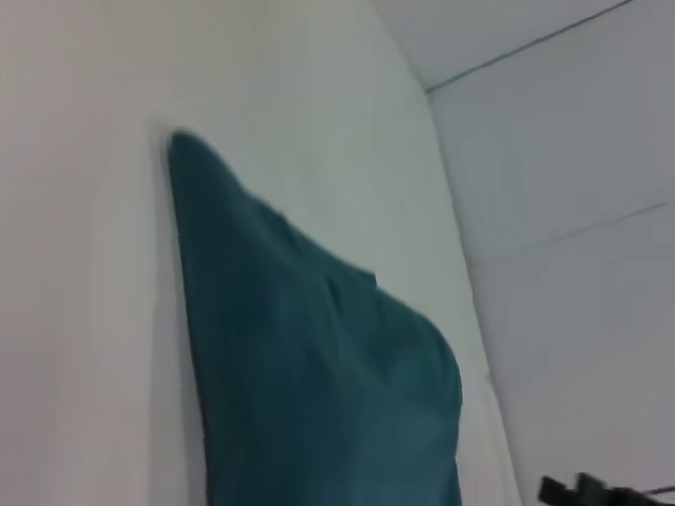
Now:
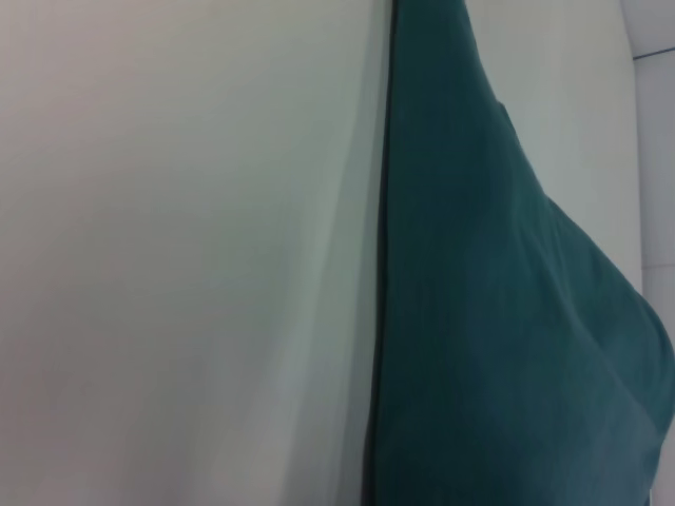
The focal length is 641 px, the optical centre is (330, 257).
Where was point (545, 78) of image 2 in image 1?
[329, 160]
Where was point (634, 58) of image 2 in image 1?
[426, 91]
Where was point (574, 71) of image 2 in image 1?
[358, 138]
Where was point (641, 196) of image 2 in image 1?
[455, 208]
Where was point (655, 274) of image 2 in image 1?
[477, 272]
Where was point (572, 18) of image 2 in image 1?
[349, 95]
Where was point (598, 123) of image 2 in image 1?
[394, 169]
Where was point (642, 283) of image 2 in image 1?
[470, 282]
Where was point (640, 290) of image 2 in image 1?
[468, 288]
